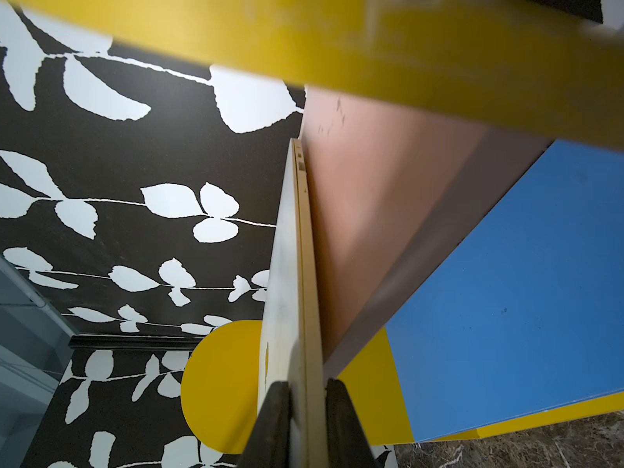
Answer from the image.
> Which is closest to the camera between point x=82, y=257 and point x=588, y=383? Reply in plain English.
Point x=82, y=257 and point x=588, y=383 differ in depth, and the closer of them is point x=588, y=383.
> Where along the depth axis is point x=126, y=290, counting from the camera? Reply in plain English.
From the viewpoint of this photo, point x=126, y=290 is 23.8 inches away.
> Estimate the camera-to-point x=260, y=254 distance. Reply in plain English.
The distance between the lens and point x=260, y=254 is 21.5 inches.
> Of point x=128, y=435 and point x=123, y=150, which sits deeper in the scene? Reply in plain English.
Between point x=128, y=435 and point x=123, y=150, the more distant from the lens is point x=128, y=435.
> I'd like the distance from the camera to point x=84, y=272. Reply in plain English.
Looking through the camera, point x=84, y=272 is about 21.5 inches away.
